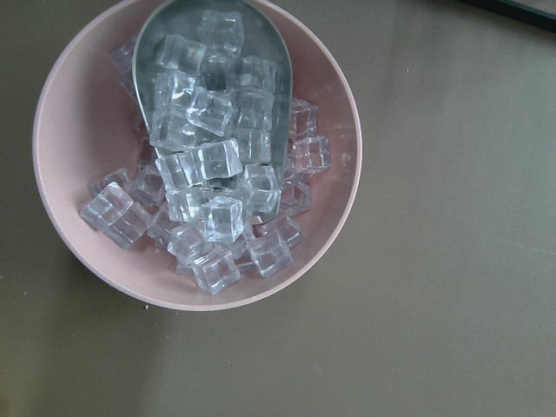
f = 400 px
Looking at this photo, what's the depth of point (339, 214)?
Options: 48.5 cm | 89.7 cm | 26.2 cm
26.2 cm
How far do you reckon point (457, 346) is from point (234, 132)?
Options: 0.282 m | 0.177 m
0.282 m
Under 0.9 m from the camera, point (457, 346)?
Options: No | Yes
Yes
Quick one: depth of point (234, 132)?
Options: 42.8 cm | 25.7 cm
25.7 cm
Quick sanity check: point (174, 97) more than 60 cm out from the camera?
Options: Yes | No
No
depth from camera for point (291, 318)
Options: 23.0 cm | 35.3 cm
35.3 cm
